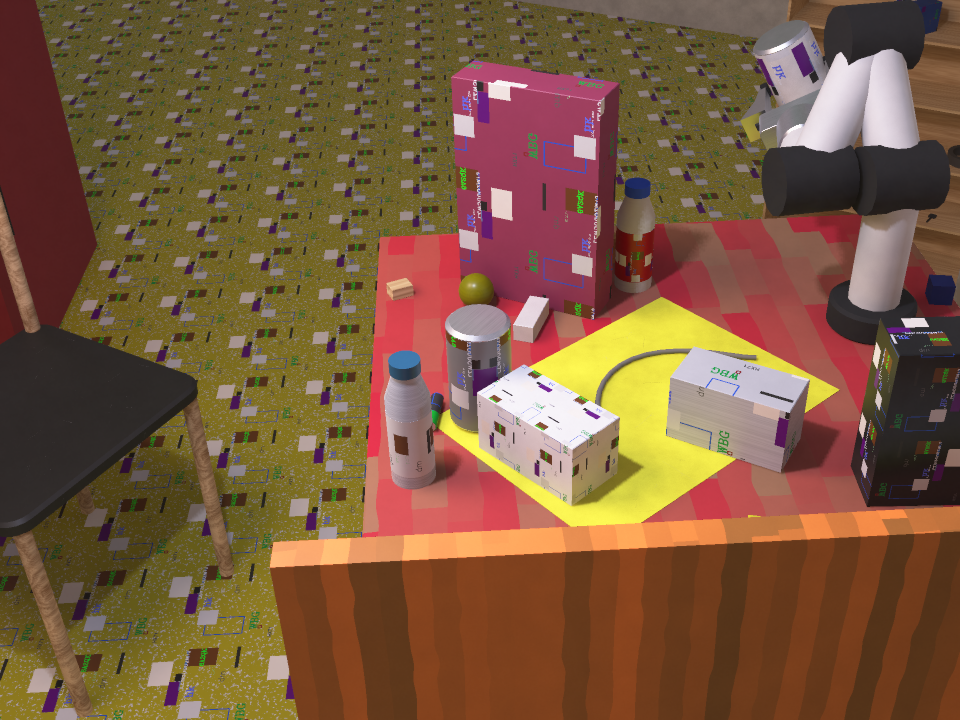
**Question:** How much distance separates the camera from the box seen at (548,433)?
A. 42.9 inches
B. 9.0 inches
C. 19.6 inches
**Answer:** A. 42.9 inches

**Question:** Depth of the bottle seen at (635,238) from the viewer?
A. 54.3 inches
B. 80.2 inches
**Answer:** A. 54.3 inches

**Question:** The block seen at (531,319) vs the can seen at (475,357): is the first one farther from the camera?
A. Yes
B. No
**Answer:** A. Yes

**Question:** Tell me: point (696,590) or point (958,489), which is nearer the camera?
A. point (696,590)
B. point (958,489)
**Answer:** A. point (696,590)

